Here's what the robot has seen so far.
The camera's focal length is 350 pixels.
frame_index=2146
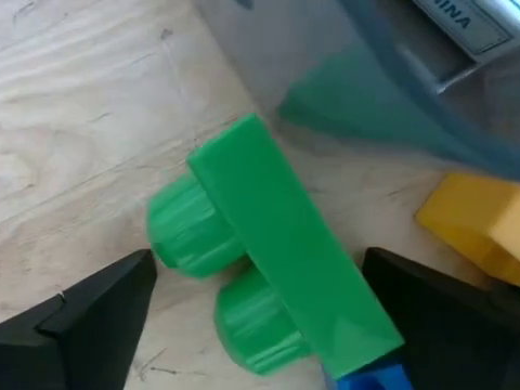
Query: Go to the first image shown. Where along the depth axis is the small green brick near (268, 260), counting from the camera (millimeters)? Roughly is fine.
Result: 78
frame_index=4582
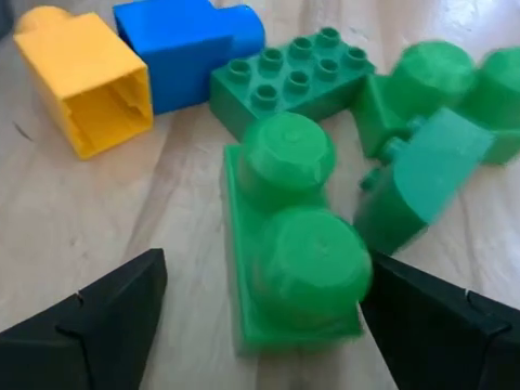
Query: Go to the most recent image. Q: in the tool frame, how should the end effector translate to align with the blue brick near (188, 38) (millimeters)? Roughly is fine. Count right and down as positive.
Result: [-22, -66]
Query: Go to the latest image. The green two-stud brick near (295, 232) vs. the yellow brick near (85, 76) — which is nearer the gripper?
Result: green two-stud brick
